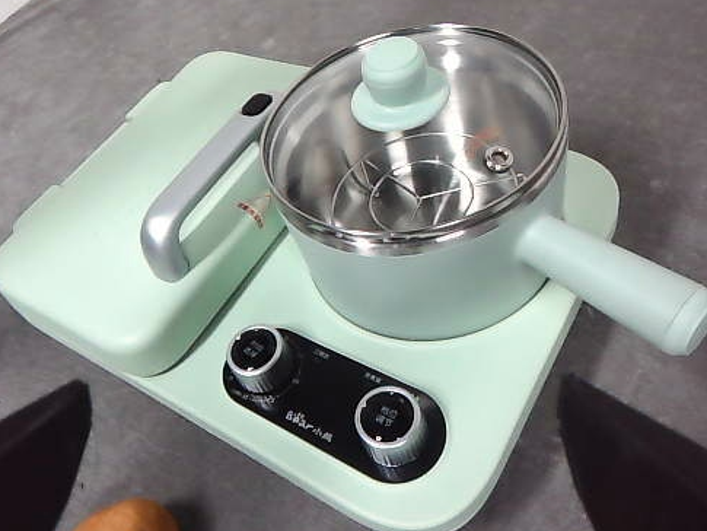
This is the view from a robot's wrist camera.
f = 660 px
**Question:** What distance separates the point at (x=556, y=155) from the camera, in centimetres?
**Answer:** 30.8 centimetres

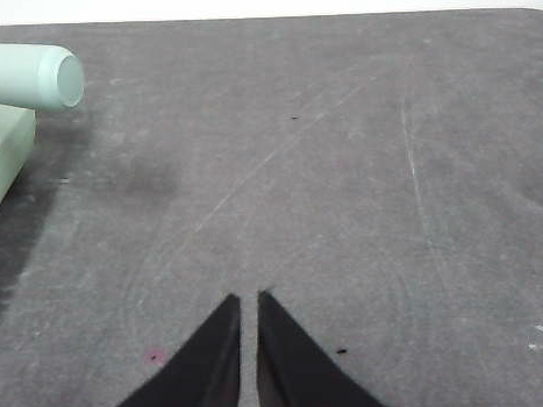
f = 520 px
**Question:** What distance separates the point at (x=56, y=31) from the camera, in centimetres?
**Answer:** 63.4 centimetres

